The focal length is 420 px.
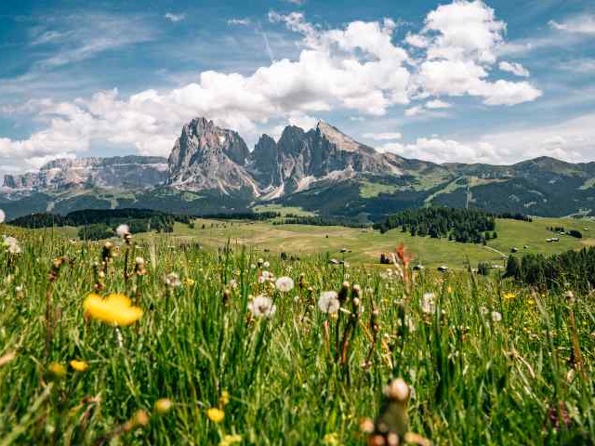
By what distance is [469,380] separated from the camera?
10.9 ft

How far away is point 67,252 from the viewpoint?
8079 millimetres

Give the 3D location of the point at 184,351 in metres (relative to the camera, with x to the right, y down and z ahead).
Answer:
(-0.81, 0.93, 3.04)

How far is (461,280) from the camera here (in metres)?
9.03

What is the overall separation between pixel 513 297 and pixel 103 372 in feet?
27.3

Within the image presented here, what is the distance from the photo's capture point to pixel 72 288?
15.3ft

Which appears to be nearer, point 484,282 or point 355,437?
point 355,437

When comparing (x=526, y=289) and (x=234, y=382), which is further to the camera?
(x=526, y=289)

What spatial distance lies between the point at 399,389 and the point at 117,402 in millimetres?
2424

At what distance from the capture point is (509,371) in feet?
10.8

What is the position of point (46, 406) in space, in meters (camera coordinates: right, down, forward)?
(-1.49, 1.09, 2.51)

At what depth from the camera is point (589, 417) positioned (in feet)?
7.40

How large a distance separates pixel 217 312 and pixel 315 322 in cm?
140

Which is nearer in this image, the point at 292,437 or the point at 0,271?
the point at 292,437

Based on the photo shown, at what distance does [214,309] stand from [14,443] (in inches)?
58.8

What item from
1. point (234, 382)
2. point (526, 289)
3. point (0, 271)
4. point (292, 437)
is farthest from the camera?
point (526, 289)

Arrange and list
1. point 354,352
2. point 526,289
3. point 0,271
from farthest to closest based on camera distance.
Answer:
1. point 526,289
2. point 0,271
3. point 354,352

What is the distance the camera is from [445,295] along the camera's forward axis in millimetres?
7059

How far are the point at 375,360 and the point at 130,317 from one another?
287cm

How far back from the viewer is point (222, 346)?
321cm

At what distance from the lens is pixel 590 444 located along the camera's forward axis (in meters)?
2.33

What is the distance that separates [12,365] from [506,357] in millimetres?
3688

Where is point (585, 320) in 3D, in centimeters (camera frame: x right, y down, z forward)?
(463, 157, 672)
